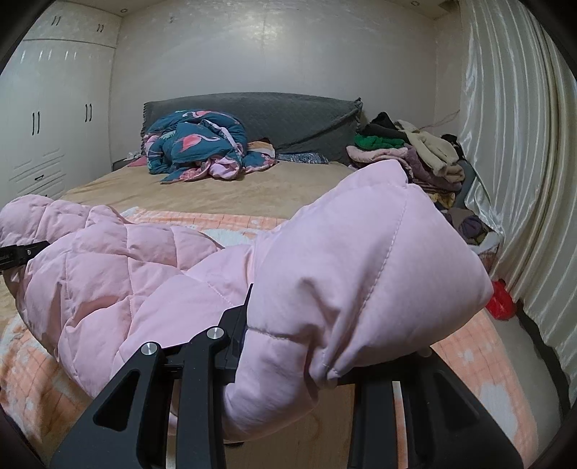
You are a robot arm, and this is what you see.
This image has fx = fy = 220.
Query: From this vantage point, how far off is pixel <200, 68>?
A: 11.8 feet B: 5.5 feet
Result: B
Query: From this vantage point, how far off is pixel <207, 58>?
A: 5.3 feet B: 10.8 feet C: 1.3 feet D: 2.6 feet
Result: A
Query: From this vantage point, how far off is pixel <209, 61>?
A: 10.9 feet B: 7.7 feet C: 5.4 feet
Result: C
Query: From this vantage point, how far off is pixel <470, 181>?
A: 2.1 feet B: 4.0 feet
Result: B
